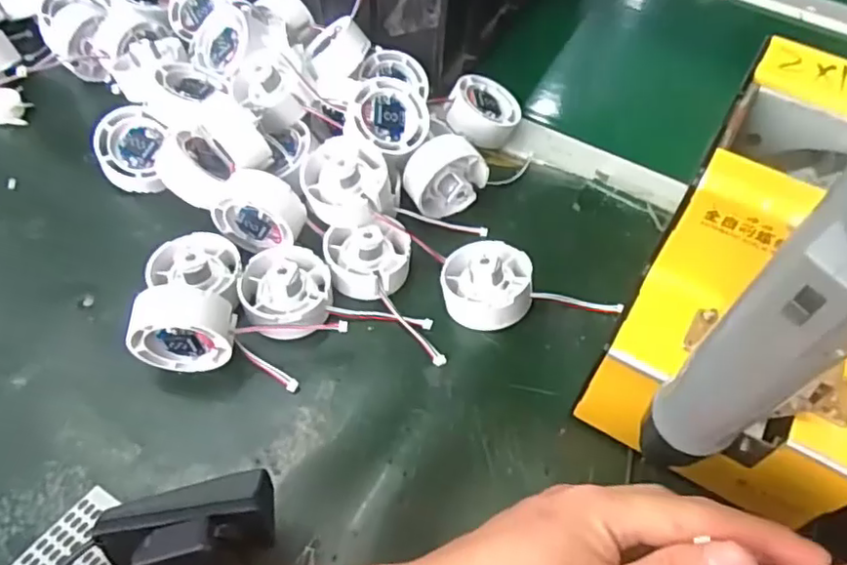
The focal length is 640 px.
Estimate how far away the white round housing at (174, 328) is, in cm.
35.5
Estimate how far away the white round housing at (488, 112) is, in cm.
48.7
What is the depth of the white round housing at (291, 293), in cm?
38.6
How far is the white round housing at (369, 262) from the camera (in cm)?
40.7
